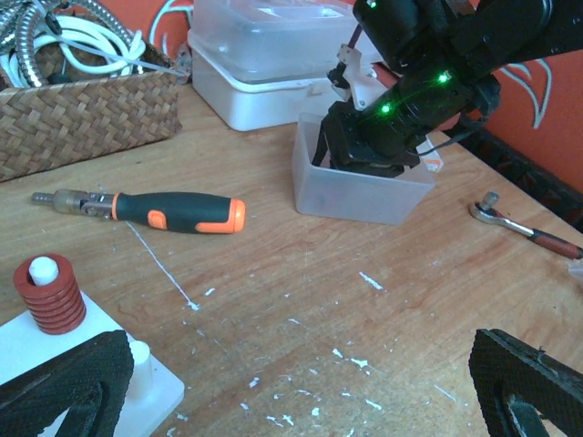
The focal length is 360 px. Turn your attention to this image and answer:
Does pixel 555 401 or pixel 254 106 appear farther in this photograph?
pixel 254 106

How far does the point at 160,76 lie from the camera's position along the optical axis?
0.363 m

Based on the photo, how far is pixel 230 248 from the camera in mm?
344

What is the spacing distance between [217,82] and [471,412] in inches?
18.03

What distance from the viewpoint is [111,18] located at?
0.363m

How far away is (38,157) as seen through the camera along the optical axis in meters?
0.330

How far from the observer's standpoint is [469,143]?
0.672 meters

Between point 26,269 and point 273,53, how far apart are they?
13.76 inches

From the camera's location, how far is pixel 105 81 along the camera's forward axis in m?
0.330

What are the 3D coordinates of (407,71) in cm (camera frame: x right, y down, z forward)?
(9.4, -13.0, 30.2)

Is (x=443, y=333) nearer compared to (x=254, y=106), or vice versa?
(x=443, y=333)

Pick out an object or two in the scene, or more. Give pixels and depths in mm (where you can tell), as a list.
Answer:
- wicker basket [82, 117]: 335 mm
- mounted spring [47, 297]: 207 mm
- clear bin [365, 196]
- white lidded box [266, 86]: 445 mm
- ratchet wrench [524, 231]: 475 mm
- orange-and-black screwdriver [178, 212]: 320 mm

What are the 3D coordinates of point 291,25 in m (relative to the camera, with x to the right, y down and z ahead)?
(-0.008, -0.242, 0.432)

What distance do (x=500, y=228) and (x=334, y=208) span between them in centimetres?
25.4

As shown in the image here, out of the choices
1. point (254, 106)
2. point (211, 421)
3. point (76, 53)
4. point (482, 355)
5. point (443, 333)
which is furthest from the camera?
point (254, 106)

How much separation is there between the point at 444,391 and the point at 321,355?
4.28 inches

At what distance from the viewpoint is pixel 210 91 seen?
0.493m

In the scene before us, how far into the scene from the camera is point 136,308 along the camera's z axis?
0.914 ft
